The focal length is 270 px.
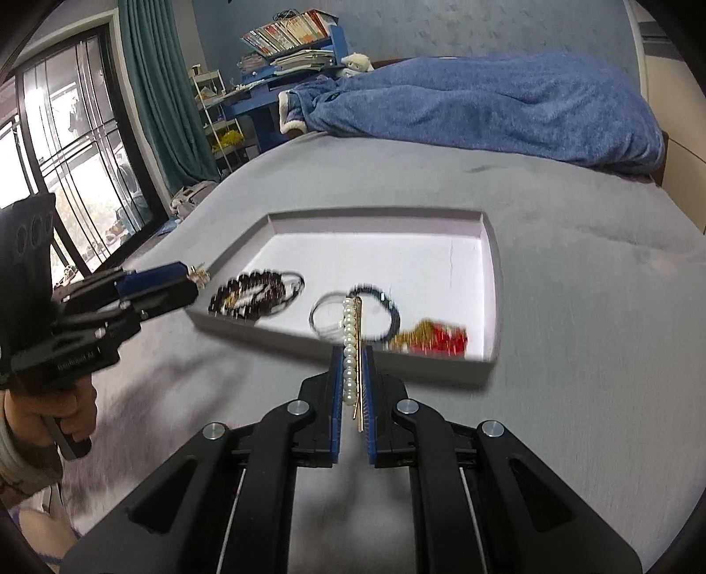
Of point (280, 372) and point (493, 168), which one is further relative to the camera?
point (493, 168)

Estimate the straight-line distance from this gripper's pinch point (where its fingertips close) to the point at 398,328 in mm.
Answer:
94

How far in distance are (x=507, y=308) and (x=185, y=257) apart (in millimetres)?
464

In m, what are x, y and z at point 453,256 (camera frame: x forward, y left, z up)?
(0.269, -0.109, 0.034)

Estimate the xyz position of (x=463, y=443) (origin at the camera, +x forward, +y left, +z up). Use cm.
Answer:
(6.6, -3.4, -4.6)

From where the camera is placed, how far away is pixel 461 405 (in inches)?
6.30

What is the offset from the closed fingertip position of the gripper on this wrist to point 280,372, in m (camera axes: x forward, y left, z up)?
(0.079, 0.057, -0.031)

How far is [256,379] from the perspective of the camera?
0.206m

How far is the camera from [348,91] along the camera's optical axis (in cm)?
86.1

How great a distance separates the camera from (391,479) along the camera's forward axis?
0.133 m

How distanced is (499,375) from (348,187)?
420mm

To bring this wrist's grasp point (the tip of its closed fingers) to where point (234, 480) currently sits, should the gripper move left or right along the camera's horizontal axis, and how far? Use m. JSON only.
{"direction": "left", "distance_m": 0.034}

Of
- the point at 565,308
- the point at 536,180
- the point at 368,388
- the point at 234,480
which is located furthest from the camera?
the point at 536,180

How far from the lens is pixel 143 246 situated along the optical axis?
1.634m

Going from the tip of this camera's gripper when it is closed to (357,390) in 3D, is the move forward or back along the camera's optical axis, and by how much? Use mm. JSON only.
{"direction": "back", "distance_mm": 20}

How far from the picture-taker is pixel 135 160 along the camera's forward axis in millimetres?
1400

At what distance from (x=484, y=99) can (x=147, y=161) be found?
2.142 meters

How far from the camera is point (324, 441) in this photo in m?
0.067

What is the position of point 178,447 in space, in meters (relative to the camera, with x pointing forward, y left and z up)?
(0.160, 0.139, -0.129)

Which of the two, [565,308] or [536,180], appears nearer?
[565,308]

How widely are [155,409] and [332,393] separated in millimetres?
221

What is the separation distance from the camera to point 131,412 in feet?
0.614

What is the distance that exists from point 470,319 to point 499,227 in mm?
174

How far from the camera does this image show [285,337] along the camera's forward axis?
196 mm

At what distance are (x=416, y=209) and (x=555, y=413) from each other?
0.248 meters

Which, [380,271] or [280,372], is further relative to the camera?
[380,271]

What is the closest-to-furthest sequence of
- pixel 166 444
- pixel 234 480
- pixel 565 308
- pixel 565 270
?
pixel 234 480 → pixel 166 444 → pixel 565 308 → pixel 565 270
